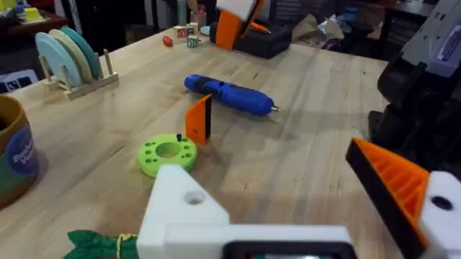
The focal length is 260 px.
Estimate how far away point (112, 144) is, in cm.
43.3
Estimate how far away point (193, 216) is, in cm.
12.3
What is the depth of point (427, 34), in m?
0.349
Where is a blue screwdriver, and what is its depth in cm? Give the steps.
Position in the image: (242, 98)
Edges: (184, 80), (279, 109)
Apparent size = sqrt((279 - 184)**2 + (109 - 80)**2) = 99 px
True size ~ 21.5 cm
Distance = focal length * true size / apparent size = 260 * 21.5 / 99 = 56.5 cm
